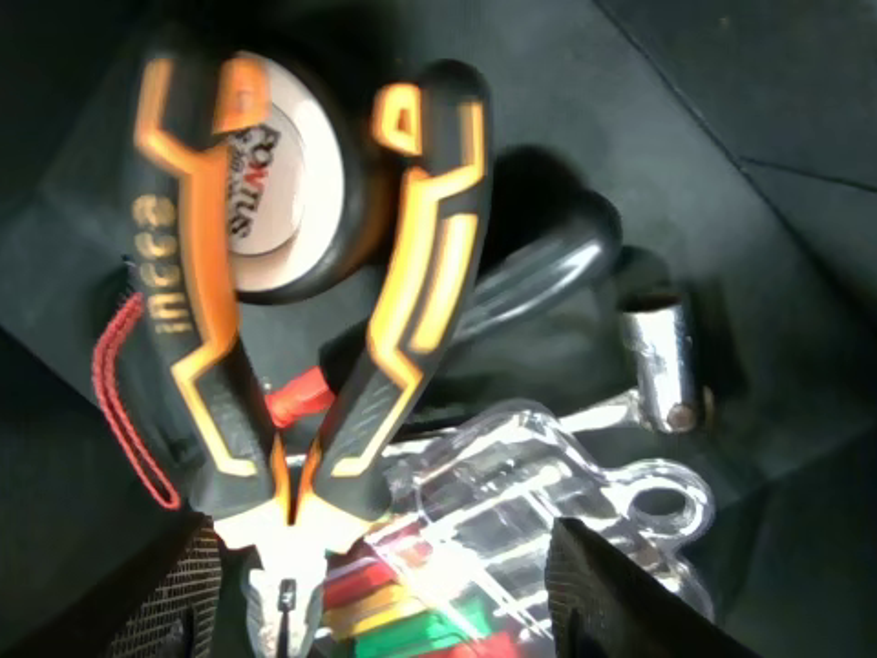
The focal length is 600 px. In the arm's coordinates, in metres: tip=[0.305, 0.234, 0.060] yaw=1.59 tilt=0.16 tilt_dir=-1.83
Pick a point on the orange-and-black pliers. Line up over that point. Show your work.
Orange-and-black pliers: at (203, 90)
Going straight down, the gripper lands at: (425, 360)
Offset right in the picture ≈ -0.030 m
Offset up in the picture ≈ 0.068 m
Picture right, in the arm's axes = (cos(yaw), sin(yaw)) = (cos(1.59), sin(1.59)) = (-0.019, 1.000)
Picture up, in the arm's axes = (-sin(yaw), cos(yaw)) = (-1.000, -0.019)
Move = offset right × picture right + offset up × picture up = -0.030 × (-0.019, 1.000) + 0.068 × (-1.000, -0.019) = (-0.067, -0.031) m
New position = tip + move = (0.305, 0.234) + (-0.067, -0.031) = (0.238, 0.203) m
Distance to move = √((-0.067)² + (-0.031)²) = 0.074 m
Lined up before moving (within 0.02 m)? 0.074 ≥ 0.02, so no
